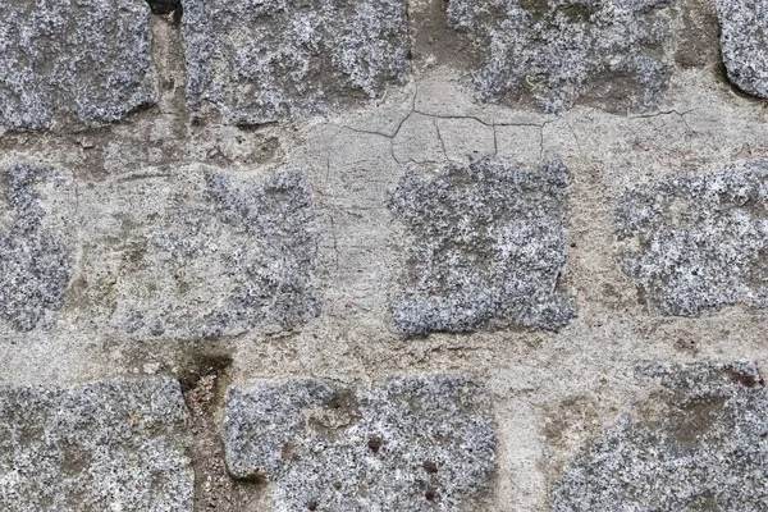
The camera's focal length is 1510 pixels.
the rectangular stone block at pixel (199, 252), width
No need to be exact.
Around 140 mm, I'd say.
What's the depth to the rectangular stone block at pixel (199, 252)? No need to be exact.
The depth is 905 mm.
